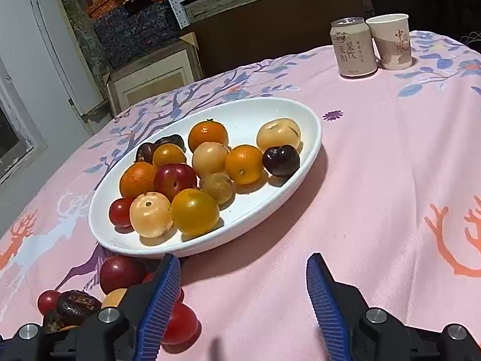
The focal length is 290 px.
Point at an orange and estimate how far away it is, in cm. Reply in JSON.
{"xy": [243, 164], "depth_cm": 24.5}
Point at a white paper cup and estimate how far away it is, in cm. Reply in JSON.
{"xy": [389, 29], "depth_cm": 34.5}
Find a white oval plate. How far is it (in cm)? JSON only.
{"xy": [243, 117], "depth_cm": 36.9}
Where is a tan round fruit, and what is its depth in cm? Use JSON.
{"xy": [150, 208], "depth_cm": 23.5}
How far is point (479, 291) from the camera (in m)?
0.117
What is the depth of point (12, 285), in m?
0.274
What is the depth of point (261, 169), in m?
0.250
